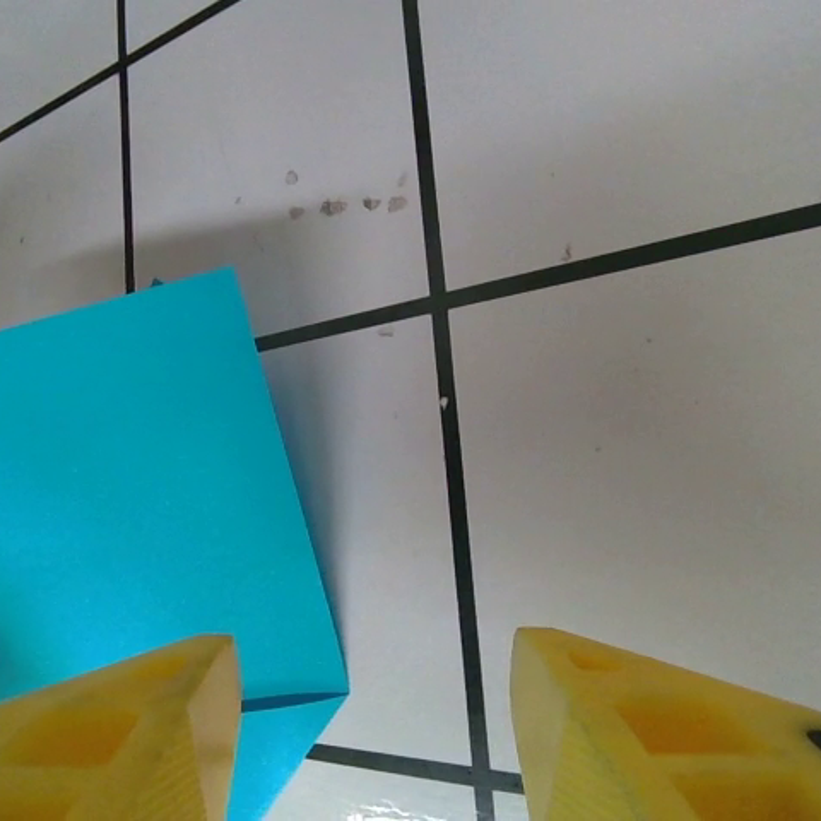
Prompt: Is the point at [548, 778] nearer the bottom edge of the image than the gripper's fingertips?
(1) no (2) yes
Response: (2) yes

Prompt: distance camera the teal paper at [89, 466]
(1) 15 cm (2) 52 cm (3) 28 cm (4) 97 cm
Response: (1) 15 cm

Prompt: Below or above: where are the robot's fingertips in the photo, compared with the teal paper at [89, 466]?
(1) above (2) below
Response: (2) below

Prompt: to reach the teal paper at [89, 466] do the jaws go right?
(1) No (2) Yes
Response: (1) No

